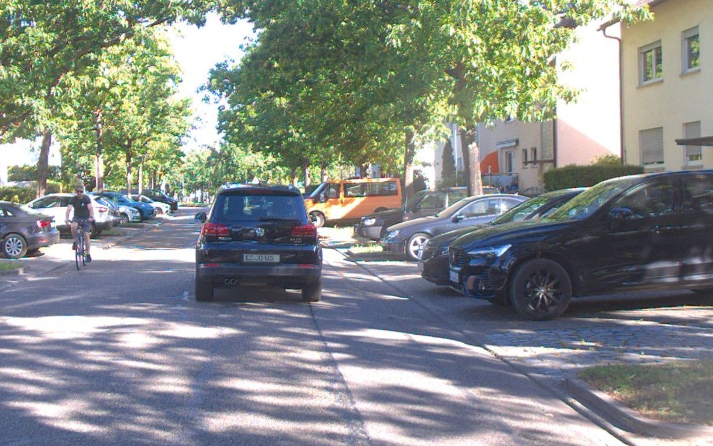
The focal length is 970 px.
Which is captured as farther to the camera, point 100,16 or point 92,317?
point 100,16

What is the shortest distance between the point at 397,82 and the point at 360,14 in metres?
6.35

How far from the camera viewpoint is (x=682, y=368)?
8.07 meters

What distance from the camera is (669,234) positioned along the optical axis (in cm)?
1206

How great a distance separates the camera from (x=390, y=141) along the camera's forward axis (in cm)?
4592

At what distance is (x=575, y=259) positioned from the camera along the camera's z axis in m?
12.0

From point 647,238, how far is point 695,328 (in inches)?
62.3

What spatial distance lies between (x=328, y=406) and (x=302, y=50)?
26.7m

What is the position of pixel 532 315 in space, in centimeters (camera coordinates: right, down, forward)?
(212, 106, 1199)

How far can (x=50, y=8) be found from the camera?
1133 inches

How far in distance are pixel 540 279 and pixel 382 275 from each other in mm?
6926

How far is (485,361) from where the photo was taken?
9332 millimetres

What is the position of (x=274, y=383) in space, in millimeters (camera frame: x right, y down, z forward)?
(-674, 1241, 7905)

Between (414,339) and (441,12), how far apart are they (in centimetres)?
1435

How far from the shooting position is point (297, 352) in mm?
9499

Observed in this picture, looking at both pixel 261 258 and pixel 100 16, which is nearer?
pixel 261 258

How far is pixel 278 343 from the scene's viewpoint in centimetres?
1014

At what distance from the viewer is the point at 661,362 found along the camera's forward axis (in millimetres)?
8471

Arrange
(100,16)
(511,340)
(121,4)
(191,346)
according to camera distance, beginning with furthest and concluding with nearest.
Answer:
(100,16) > (121,4) > (511,340) > (191,346)

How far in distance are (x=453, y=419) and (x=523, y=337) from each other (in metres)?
4.06

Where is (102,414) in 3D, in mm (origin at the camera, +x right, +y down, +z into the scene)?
(-1802, 1295, 6841)

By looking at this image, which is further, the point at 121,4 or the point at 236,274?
the point at 121,4

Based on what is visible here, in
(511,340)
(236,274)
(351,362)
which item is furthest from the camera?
(236,274)
